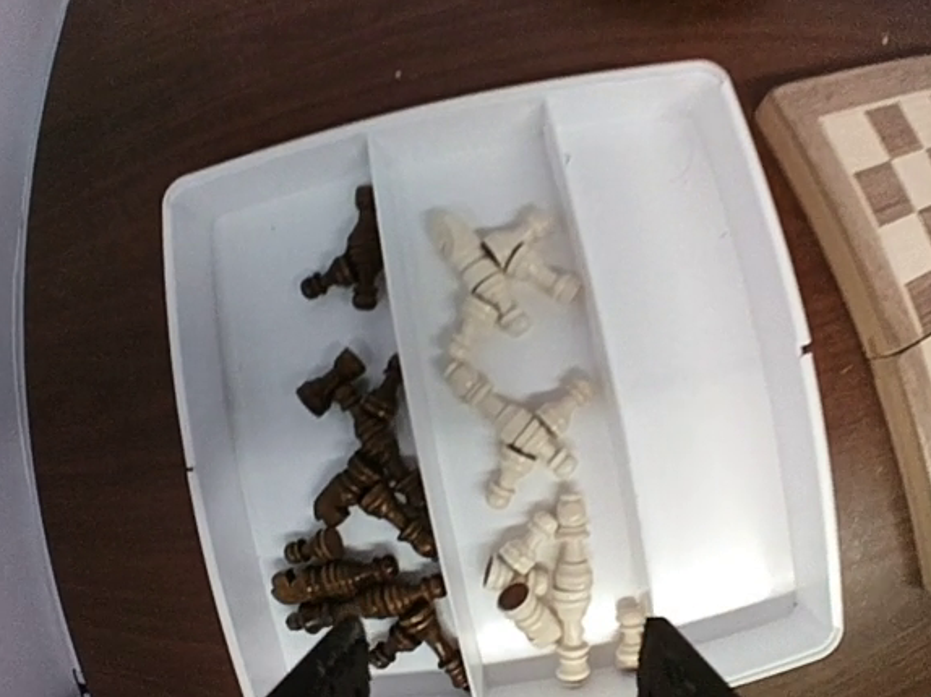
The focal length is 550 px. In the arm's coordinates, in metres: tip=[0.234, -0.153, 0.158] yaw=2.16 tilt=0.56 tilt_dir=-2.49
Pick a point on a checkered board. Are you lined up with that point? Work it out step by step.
Checkered board: at (891, 148)
Where the gripper would land: (516, 524)
Error right in the picture ≈ 0.197 m
Error up in the picture ≈ 0.181 m
Picture right, in the arm's axes = (cos(yaw), sin(yaw)) = (cos(2.16), sin(2.16)) = (-0.556, 0.831)
Picture up, in the arm's axes = (-sin(yaw), cos(yaw)) = (-0.831, -0.556)
Move = error right × picture right + error up × picture up = 0.197 × (-0.556, 0.831) + 0.181 × (-0.831, -0.556) = (-0.260, 0.063) m
Goal = tip + move = (0.234, -0.153) + (-0.260, 0.063) = (-0.026, -0.090) m
Distance to move = √((-0.260)² + 0.063²) = 0.268 m
Lined up (within 0.02 m)? 0.268 ≥ 0.02, so no
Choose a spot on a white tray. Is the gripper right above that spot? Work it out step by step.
White tray: at (703, 477)
Where the gripper would land: (516, 524)
Error right in the picture ≈ 0.084 m
Error up in the picture ≈ 0.020 m
Picture right, in the arm's axes = (cos(yaw), sin(yaw)) = (cos(2.16), sin(2.16)) = (-0.556, 0.831)
Picture up, in the arm's axes = (-sin(yaw), cos(yaw)) = (-0.831, -0.556)
Move = error right × picture right + error up × picture up = 0.084 × (-0.556, 0.831) + 0.020 × (-0.831, -0.556) = (-0.063, 0.059) m
Goal = tip + move = (0.234, -0.153) + (-0.063, 0.059) = (0.171, -0.094) m
Distance to move = √((-0.063)² + 0.059²) = 0.086 m
Lined up (within 0.02 m)? 0.086 ≥ 0.02, so no
